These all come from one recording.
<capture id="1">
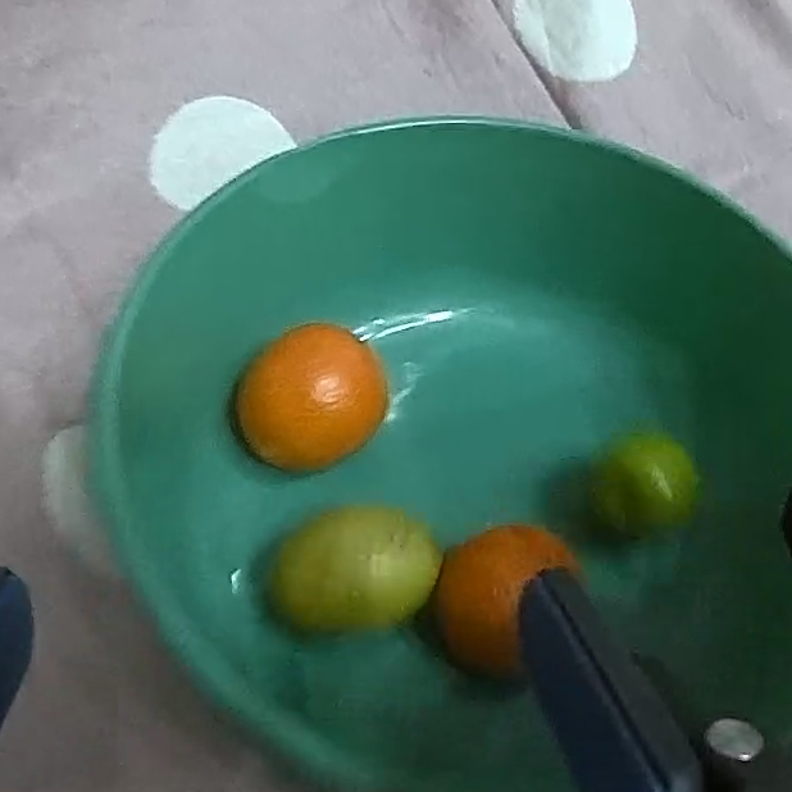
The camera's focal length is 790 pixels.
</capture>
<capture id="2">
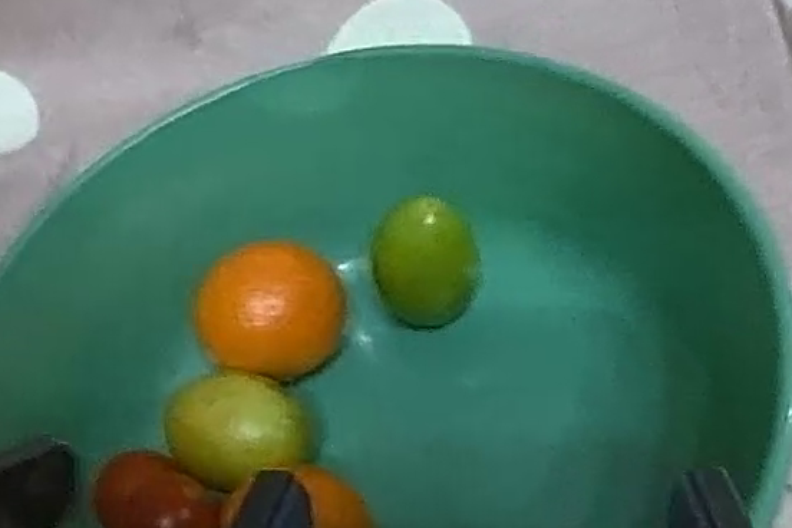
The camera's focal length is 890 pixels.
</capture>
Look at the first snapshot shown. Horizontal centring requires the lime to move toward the left.
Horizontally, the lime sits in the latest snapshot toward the left.
